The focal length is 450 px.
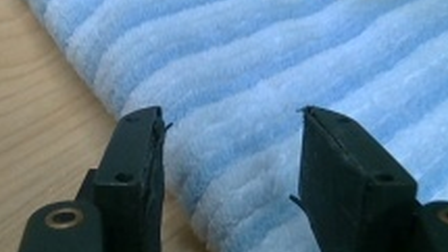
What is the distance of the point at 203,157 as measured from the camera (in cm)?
12.3

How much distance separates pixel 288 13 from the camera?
166 millimetres

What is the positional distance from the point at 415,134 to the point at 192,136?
73mm

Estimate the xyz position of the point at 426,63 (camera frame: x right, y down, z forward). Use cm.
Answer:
(7.0, -2.2, 16.3)

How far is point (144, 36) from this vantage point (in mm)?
143

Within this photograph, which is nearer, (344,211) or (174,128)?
(344,211)

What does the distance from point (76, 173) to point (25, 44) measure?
0.061 metres

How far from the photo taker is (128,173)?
7.3cm

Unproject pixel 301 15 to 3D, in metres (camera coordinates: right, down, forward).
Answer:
(0.028, -0.040, 0.167)

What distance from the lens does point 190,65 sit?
0.457 feet

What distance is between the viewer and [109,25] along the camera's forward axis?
0.472ft

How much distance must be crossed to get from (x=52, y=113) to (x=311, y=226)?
91 mm

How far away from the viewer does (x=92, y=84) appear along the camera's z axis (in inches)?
5.66

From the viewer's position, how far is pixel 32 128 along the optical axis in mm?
146

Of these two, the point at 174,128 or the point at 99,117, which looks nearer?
the point at 174,128

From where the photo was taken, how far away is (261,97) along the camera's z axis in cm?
14.0

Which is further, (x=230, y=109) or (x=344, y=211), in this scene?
(x=230, y=109)

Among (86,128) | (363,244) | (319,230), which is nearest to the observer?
(363,244)

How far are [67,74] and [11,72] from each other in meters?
0.020

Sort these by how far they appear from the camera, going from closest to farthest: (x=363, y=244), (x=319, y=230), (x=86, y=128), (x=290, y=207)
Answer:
1. (x=363, y=244)
2. (x=319, y=230)
3. (x=290, y=207)
4. (x=86, y=128)

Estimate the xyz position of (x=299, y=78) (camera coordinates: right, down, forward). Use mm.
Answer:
(24, -16, 149)

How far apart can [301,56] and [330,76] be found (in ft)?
0.038

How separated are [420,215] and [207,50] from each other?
90mm
